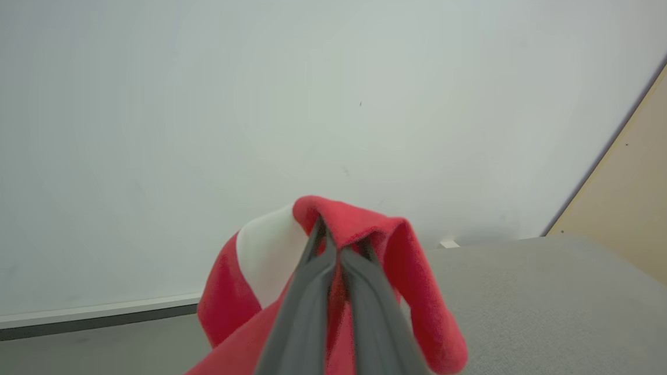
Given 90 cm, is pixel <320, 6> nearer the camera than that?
Yes.

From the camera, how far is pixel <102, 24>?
Around 38.7 cm.

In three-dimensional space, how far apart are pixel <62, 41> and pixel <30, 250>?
Around 37.1 cm.

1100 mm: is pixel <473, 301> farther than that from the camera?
No.

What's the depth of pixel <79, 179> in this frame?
Around 46.3 cm.

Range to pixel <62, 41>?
Around 37.5 cm.

